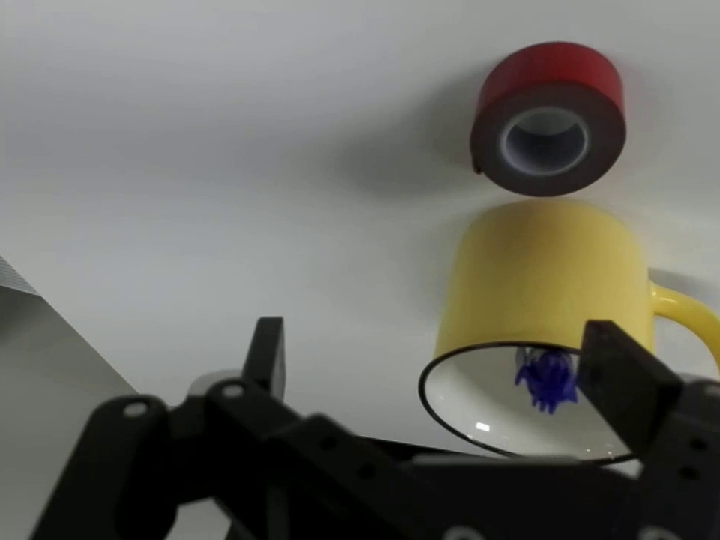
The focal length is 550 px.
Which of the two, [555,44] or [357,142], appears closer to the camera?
[555,44]

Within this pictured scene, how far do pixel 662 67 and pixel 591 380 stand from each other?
11.8 cm

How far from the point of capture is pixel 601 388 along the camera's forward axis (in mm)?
151

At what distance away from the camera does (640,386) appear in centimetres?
13.3

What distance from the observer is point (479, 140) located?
0.693ft

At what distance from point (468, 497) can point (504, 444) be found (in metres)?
0.190

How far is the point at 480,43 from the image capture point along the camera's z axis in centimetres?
20.8

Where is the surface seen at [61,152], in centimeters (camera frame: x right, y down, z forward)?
(-17.3, -6.8, 31.1)

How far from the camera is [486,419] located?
0.266 meters

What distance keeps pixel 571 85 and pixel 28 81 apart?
25.8cm

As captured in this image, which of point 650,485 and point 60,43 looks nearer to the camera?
point 650,485

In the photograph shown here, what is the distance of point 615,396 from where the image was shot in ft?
0.472

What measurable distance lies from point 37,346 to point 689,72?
1.095 metres

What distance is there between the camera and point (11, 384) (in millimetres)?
958

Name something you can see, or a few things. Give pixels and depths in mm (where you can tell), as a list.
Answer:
- red tape roll (547,124): 225 mm
- marker (549,382)

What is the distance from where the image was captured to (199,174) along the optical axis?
297 millimetres

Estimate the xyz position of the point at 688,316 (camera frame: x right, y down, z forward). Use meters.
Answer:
(0.147, 0.021, 0.255)

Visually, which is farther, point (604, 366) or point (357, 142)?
point (357, 142)
